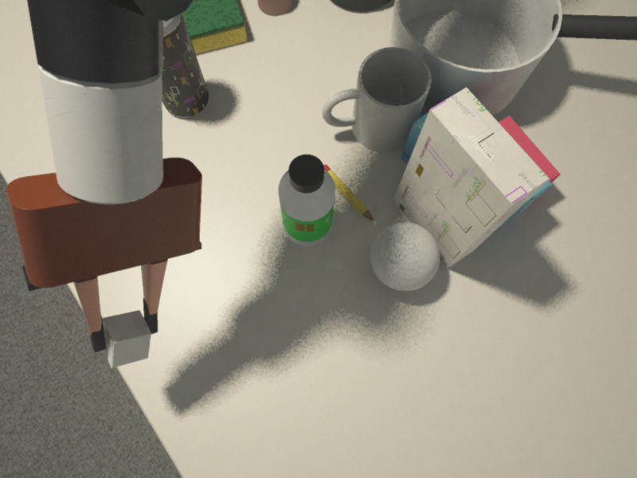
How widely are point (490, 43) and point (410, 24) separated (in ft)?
0.332

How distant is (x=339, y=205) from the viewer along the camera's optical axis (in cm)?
52.2

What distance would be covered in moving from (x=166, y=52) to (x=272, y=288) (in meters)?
0.248

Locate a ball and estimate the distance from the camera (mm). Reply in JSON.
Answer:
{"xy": [405, 256], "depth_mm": 436}

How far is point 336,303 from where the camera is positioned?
488 millimetres

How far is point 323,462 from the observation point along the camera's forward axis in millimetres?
440

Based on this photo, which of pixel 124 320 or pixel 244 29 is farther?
pixel 244 29

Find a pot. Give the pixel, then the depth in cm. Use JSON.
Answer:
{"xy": [490, 42], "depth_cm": 59.0}

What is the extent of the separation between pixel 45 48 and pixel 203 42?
0.381 meters

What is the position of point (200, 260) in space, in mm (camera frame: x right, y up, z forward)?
(-123, -22, 500)

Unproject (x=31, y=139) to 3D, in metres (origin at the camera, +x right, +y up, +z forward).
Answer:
(-0.324, 0.112, 0.542)

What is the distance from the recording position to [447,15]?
1.976 feet

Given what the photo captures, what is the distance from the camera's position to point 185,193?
299 mm

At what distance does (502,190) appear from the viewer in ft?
1.117

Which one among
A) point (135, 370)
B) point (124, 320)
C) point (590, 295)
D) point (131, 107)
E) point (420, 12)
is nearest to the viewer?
point (131, 107)

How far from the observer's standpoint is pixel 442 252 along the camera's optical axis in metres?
0.487

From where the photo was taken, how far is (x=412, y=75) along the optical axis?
506mm

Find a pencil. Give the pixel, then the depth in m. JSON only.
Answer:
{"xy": [349, 195], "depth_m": 0.516}

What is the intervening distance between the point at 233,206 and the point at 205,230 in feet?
0.131

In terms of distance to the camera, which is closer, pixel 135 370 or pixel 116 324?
pixel 116 324

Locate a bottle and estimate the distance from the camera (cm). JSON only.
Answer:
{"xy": [306, 201], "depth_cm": 41.3}
